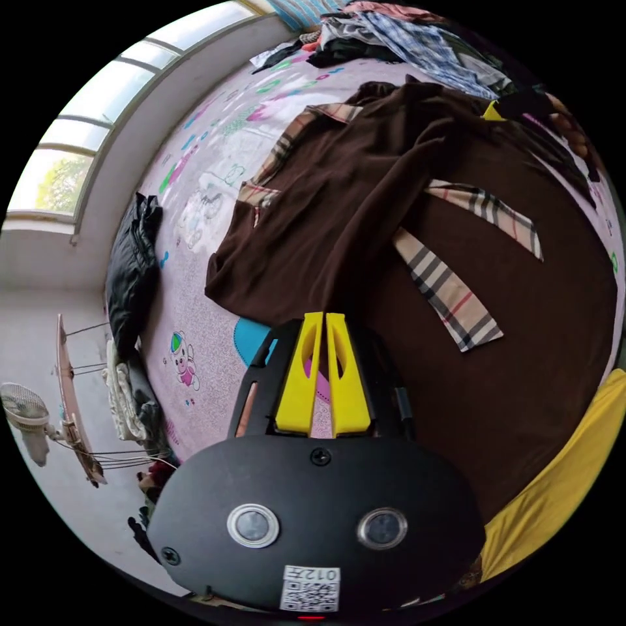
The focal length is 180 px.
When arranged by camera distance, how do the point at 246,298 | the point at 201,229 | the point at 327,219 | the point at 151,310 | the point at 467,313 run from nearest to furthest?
the point at 467,313
the point at 327,219
the point at 246,298
the point at 201,229
the point at 151,310

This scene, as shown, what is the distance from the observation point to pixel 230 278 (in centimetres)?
27.0

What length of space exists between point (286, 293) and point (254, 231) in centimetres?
11.3

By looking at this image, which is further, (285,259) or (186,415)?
(186,415)

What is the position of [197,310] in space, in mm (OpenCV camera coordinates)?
(-238, -17, 323)

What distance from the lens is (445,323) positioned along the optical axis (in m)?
0.163

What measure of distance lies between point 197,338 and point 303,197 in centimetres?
31.9

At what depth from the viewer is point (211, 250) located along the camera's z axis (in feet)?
1.013

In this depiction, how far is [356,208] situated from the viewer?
195 mm

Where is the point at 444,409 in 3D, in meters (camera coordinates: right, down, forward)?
(0.146, 0.102, 0.161)

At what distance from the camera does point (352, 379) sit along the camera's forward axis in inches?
3.10

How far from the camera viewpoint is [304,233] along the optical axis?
0.738 feet

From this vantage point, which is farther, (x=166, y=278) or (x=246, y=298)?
(x=166, y=278)

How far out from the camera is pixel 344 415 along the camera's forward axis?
0.215 feet

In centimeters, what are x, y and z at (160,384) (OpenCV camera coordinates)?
(-47.9, 20.2, 42.2)

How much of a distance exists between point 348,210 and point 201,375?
1.275 ft

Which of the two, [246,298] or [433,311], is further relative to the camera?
[246,298]

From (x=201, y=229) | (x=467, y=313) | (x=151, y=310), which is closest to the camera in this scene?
(x=467, y=313)

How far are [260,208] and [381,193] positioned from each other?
0.187 meters

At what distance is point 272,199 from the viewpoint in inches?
9.54

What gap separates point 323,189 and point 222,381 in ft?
1.139

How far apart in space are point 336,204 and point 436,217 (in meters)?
0.123

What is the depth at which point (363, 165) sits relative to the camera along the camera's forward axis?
0.176 m
